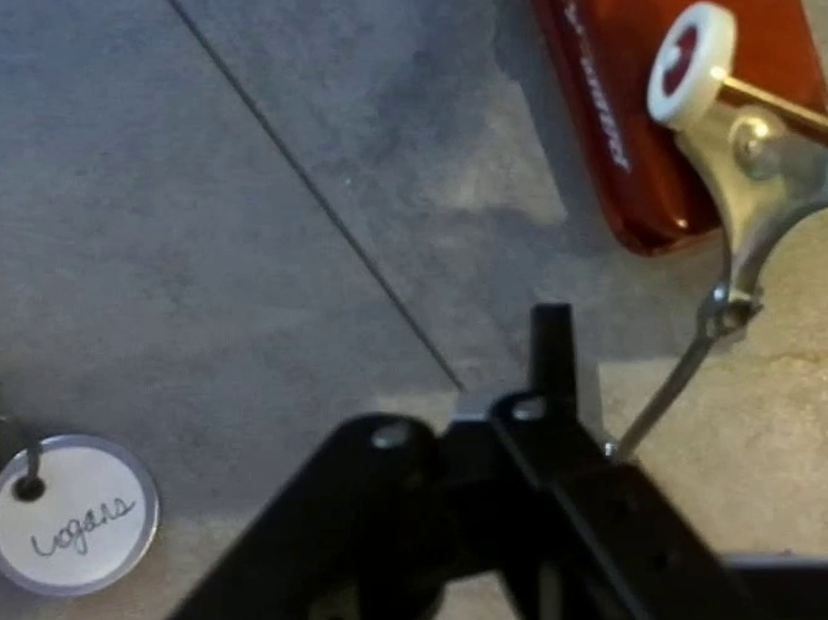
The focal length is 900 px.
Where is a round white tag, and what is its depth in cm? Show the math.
Pixel: (70, 538)
Endpoints: (71, 435), (71, 596)
Size in pixels = 596 - 435 = 161 px
Real size ~ 3.1 cm
Distance = focal length * real size / size in pixels = 900 * 3.1 / 161 = 17.3 cm
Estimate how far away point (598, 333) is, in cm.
19.1
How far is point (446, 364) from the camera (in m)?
0.19
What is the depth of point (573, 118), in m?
0.17
